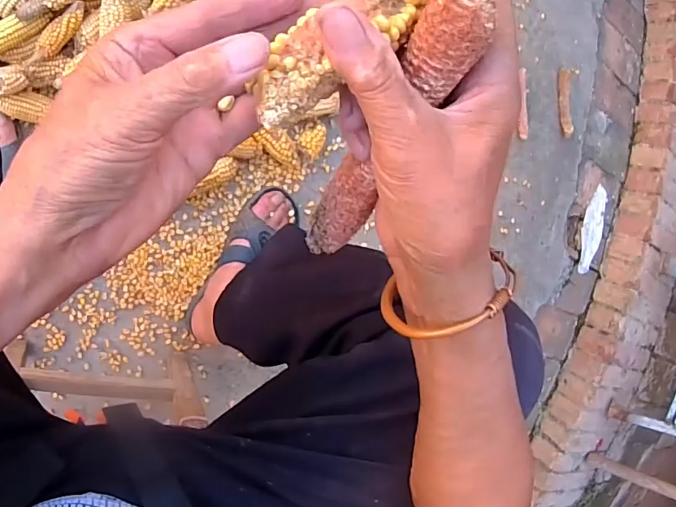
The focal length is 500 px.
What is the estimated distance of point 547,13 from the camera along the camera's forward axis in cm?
87.5

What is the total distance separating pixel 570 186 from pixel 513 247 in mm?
207

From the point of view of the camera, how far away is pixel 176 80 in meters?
0.156

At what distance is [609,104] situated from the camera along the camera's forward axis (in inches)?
39.29

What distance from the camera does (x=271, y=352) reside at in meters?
0.528

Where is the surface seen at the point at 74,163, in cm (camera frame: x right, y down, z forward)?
(-8.8, -3.2, 15.2)

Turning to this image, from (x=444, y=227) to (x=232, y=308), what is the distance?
45.4cm

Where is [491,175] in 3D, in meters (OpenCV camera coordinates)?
(0.063, -0.031, 0.196)

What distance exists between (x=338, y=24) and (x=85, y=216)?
11.3cm

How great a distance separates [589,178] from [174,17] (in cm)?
106.2

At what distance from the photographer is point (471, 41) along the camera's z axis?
168mm

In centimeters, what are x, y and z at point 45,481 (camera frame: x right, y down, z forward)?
(-20.7, 17.2, 29.6)

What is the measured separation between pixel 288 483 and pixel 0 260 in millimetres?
287

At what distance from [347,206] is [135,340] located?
55.8 centimetres

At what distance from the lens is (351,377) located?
1.210 ft

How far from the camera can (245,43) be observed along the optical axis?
16.4 centimetres

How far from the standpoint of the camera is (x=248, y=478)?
36.3cm

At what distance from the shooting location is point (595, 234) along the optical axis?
106.0 cm
